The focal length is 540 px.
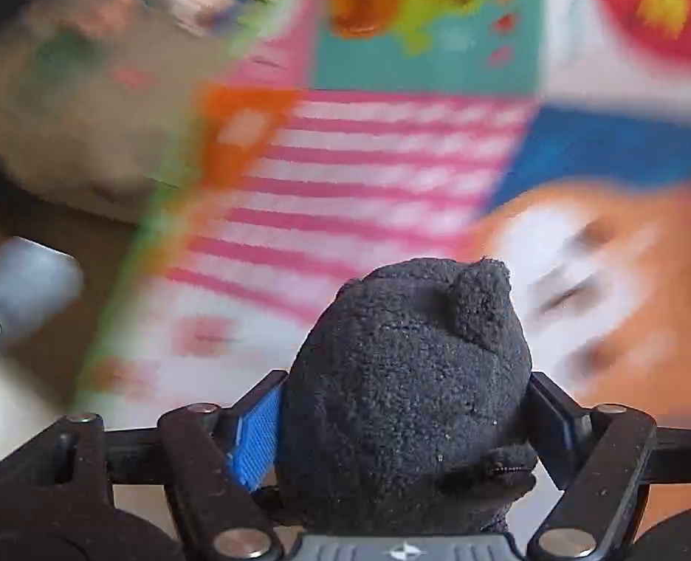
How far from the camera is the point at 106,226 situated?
1507 millimetres

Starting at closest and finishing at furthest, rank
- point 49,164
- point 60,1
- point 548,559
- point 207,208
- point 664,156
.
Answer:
point 548,559 → point 664,156 → point 207,208 → point 49,164 → point 60,1

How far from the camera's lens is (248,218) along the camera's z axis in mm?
387

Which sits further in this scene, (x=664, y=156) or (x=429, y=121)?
(x=429, y=121)

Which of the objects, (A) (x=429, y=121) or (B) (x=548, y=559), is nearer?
(B) (x=548, y=559)

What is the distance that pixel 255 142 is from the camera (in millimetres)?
440

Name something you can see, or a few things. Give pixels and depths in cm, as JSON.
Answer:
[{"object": "colourful cartoon play mat", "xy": [618, 62], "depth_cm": 29.0}, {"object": "black plush toy", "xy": [407, 388], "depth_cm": 11.0}]

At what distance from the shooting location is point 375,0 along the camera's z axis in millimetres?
384

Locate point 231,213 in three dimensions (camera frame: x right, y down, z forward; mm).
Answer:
(-85, -49, 400)

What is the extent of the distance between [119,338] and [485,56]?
0.316 metres

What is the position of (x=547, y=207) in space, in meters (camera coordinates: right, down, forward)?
(0.103, -0.037, 0.267)

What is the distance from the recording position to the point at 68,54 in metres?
1.394

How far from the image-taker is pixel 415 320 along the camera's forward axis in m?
0.118

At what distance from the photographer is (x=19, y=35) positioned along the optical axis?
167.0 cm

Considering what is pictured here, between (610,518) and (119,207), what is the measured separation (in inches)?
52.10

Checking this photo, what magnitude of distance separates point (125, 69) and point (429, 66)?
1.025 metres

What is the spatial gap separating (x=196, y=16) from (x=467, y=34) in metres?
0.870

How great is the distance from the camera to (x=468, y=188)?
30.2 cm
